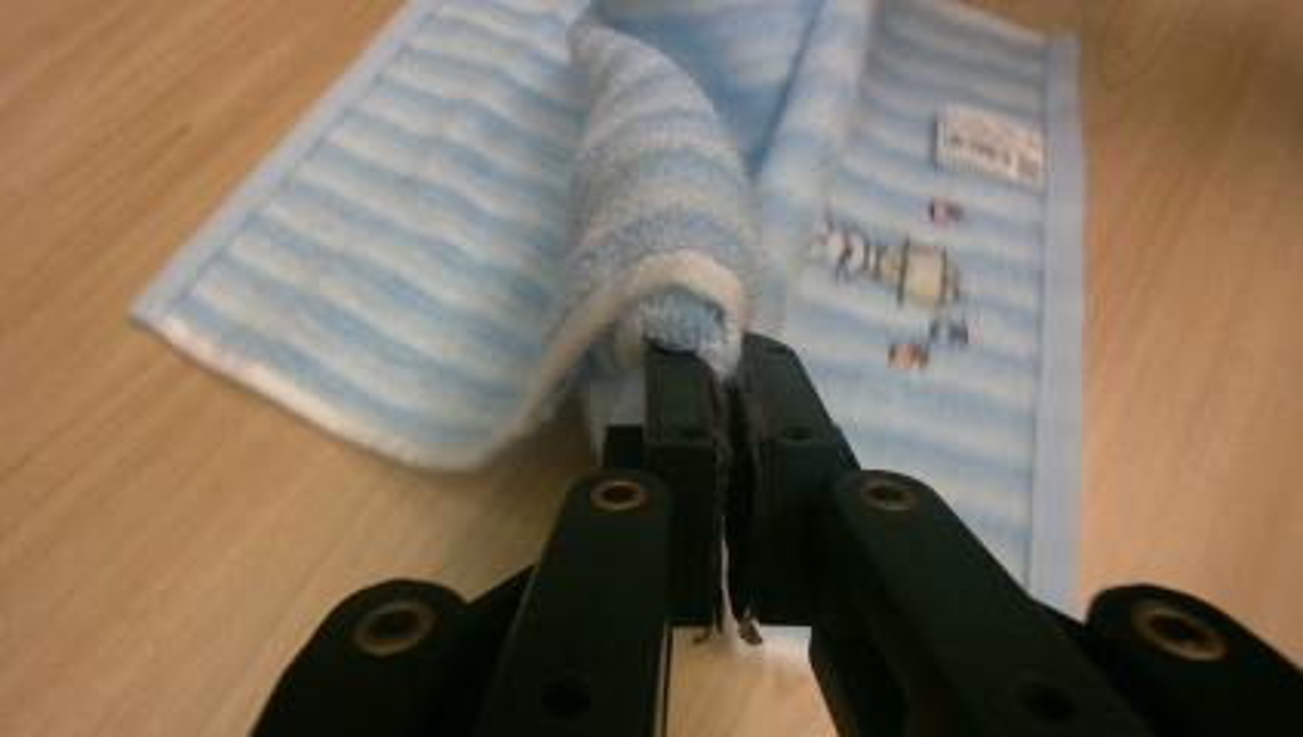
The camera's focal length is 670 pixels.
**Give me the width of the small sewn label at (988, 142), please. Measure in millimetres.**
approx. 41 mm

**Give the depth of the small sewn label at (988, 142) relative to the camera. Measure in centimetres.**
approx. 25.0 cm

